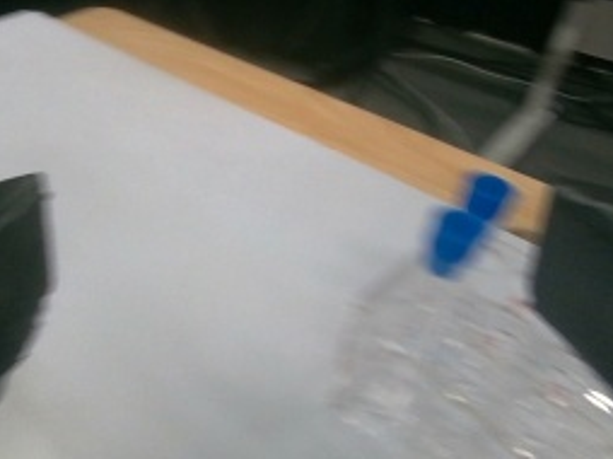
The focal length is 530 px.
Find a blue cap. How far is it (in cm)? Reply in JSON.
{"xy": [491, 194], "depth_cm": 17.5}
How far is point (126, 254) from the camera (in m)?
0.307
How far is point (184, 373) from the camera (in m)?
0.249
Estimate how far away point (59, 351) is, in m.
0.256
